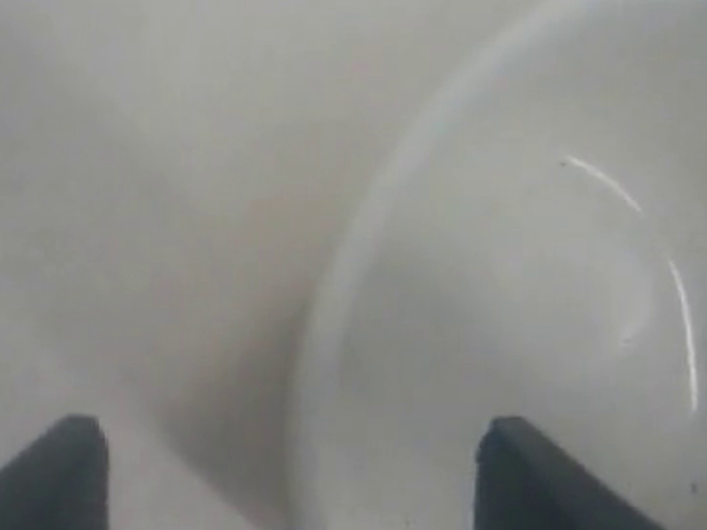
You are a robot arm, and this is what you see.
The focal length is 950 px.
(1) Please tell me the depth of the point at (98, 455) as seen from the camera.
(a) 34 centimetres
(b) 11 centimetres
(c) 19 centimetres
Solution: b
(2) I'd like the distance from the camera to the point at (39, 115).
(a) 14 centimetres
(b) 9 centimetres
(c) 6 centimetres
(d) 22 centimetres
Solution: a
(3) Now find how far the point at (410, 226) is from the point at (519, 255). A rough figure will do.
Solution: 2 centimetres
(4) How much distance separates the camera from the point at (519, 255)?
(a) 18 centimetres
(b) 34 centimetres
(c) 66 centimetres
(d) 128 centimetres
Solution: a
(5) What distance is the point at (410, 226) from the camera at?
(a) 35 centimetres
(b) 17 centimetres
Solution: b
